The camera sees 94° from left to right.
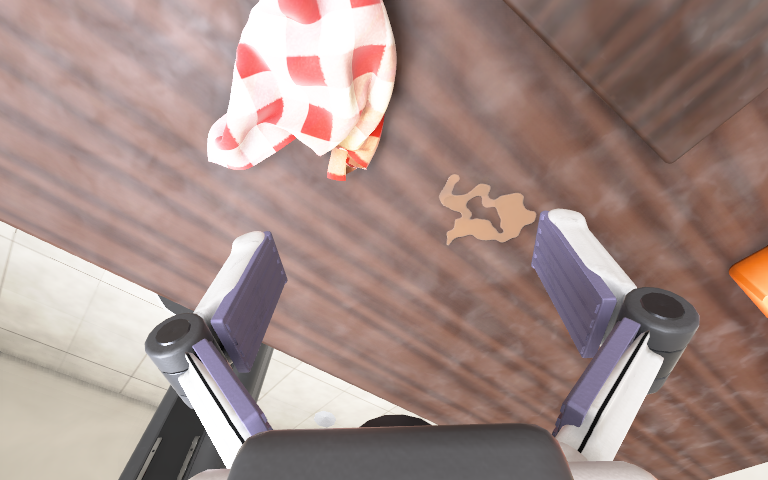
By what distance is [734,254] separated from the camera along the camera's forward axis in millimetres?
386

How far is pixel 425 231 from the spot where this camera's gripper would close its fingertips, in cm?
24.1

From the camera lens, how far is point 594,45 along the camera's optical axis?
25.7 centimetres

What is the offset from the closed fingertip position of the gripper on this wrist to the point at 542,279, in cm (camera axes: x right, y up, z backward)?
(4.9, -1.2, 0.9)

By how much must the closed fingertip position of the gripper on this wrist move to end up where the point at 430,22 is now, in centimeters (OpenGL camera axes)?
(2.7, 16.4, -12.9)

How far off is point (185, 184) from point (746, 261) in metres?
0.586

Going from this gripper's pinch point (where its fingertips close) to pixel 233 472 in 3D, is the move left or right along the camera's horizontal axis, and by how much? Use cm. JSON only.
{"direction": "left", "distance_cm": 2.2}

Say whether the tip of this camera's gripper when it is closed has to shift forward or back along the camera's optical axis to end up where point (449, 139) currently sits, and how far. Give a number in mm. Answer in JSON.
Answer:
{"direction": "forward", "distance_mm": 180}

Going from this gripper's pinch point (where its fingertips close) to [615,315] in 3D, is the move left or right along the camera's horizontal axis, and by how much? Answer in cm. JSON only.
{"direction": "right", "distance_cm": 5.5}

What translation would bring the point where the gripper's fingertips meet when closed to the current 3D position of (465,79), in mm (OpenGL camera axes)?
(58, 131, -151)

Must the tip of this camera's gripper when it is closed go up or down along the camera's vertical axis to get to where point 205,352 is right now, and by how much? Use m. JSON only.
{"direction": "down", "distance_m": 0.026}

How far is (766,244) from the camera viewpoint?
377 mm

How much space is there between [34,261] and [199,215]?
1.538m

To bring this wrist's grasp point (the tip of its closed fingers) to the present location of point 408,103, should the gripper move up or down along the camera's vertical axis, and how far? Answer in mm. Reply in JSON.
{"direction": "up", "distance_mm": 117}

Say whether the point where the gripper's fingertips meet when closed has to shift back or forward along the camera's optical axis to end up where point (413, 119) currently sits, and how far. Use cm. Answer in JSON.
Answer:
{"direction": "forward", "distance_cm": 17.1}

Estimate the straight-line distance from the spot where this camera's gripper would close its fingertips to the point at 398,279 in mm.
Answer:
281

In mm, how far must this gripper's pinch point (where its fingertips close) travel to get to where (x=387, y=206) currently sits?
224

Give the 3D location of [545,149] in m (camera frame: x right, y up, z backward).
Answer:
(0.145, 0.081, -0.320)

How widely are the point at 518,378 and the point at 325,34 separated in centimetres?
50.2

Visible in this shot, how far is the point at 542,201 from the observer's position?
351 millimetres
